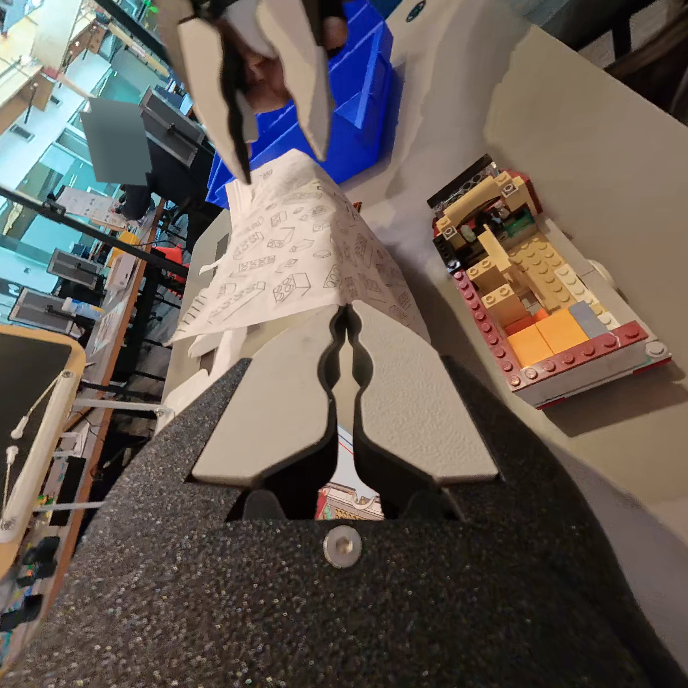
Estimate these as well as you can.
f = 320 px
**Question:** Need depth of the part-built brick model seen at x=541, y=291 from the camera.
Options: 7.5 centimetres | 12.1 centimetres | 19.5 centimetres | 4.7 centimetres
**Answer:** 19.5 centimetres

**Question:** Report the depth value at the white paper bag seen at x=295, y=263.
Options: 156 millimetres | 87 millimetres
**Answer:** 156 millimetres

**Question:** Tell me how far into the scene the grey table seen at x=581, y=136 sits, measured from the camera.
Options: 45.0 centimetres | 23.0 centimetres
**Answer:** 23.0 centimetres

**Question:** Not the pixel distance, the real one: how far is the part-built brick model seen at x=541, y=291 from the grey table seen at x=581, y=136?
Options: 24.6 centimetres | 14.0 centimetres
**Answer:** 14.0 centimetres

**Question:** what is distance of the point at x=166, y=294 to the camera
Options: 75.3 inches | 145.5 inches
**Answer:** 145.5 inches

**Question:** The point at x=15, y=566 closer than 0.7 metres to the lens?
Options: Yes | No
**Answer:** No

